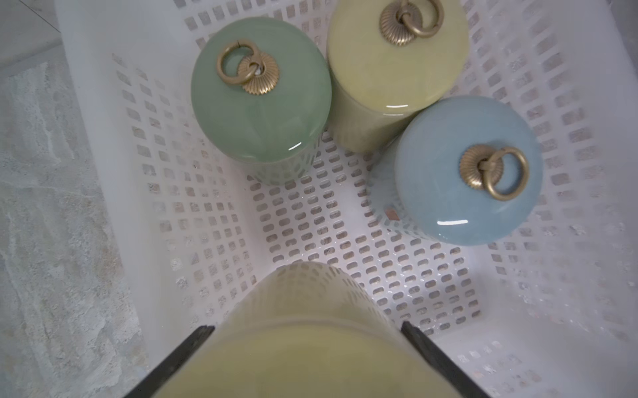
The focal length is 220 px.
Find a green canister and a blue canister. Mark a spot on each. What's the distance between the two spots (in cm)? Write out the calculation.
Green canister: pixel (259, 103), depth ≈ 11.8 cm
Blue canister: pixel (466, 172), depth ≈ 11.7 cm
Gap across the image ≈ 11.4 cm
Depth gap = 11.8 − 11.7 = 0.1 cm
Total distance = √(gap across the image² + depth gap²) = √(11.4² + 0.1²) = 11.4 cm
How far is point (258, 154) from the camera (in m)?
0.123
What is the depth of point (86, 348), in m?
0.203
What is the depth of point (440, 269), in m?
0.204
